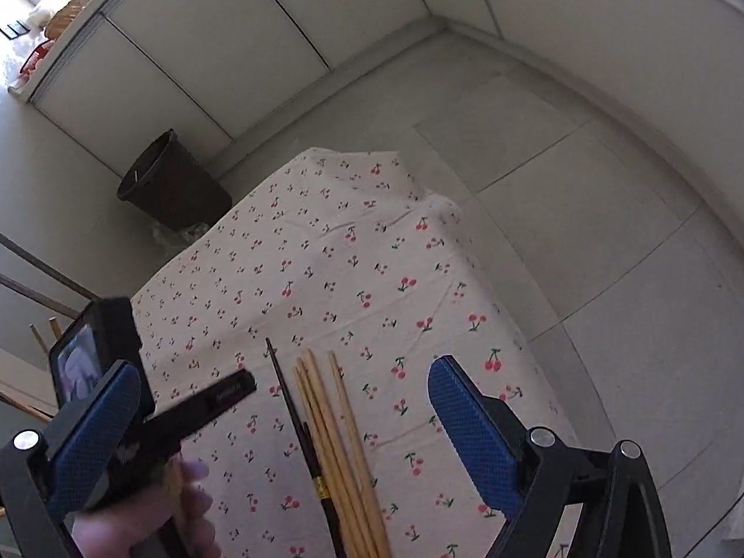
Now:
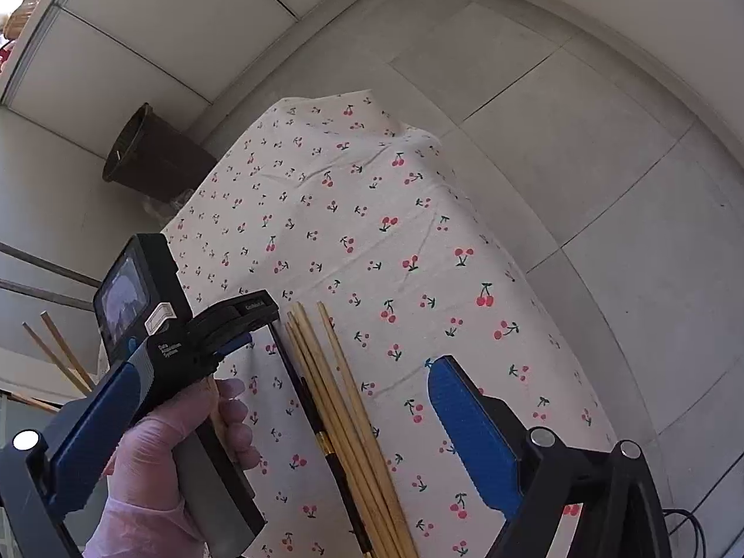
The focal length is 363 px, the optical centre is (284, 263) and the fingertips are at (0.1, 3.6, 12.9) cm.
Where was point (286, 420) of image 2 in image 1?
[283, 462]
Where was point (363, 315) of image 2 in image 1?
[373, 369]
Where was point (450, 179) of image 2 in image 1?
[468, 247]
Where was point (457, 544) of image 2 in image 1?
out of view
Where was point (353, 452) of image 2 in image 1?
[349, 498]
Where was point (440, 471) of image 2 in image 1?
[434, 523]
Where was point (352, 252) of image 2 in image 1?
[368, 307]
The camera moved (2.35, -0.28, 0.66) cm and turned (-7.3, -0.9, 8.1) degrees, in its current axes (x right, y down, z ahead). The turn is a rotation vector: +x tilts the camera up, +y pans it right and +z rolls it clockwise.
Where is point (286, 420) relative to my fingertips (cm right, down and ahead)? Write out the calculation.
Match in image 1: (283, 462)
Lens distortion: too large to triangulate
Depth by eye ≈ 29.5 cm
Right of the camera ≈ 0.2 cm
Down from the camera ≈ 13.6 cm
From the fingertips = (right, down, depth) - fingertips = (0.2, 13.6, 29.5) - (0.1, 3.6, 12.9) = (0.1, 10.0, 16.6) cm
Between the fingers? no
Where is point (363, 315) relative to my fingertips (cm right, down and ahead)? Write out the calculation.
Match in image 1: (373, 369)
Lens distortion: too large to triangulate
Depth by eye ≈ 28.3 cm
Right of the camera = (x - centre x) × depth / focal length = (363 - 284) × 28.3 / 363 = 6.2 cm
Down from the camera = (y - centre y) × depth / focal length = (315 - 263) × 28.3 / 363 = 4.1 cm
From the fingertips = (right, down, depth) - fingertips = (6.2, 4.1, 28.3) - (0.1, 3.6, 12.9) = (6.1, 0.5, 15.4) cm
Between the fingers? no
